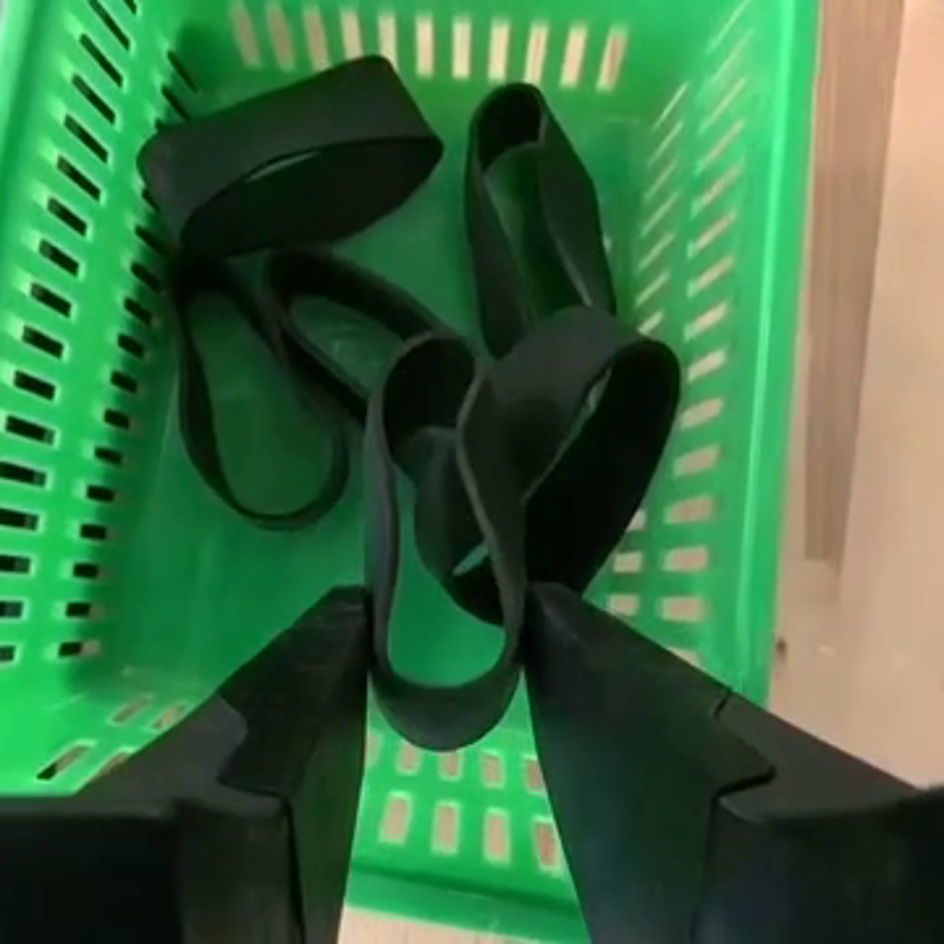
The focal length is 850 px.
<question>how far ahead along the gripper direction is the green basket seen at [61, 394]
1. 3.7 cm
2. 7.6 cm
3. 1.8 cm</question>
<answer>1. 3.7 cm</answer>
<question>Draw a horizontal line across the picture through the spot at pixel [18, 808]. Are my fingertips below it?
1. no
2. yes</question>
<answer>1. no</answer>
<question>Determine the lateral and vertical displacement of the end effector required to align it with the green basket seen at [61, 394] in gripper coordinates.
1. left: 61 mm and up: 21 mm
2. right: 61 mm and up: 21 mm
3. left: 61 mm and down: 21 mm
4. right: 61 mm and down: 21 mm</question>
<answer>1. left: 61 mm and up: 21 mm</answer>
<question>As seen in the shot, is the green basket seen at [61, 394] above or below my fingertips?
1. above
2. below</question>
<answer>1. above</answer>
